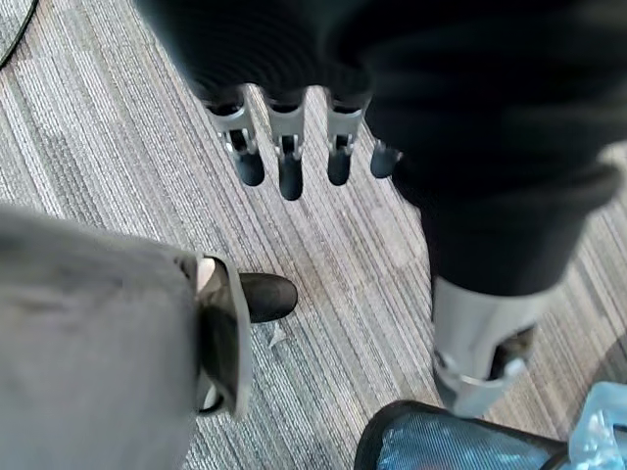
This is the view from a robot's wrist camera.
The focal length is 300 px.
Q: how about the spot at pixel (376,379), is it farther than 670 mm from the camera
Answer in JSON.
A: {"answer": false}
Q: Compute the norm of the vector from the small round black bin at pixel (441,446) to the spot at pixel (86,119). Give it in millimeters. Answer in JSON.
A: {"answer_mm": 579}
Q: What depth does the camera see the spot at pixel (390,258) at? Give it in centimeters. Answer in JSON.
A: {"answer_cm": 50.0}
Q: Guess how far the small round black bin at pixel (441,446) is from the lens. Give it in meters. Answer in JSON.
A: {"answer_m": 0.326}
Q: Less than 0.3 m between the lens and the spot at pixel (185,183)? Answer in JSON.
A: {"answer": false}
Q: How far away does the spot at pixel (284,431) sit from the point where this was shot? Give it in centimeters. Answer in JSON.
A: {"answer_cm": 38.3}
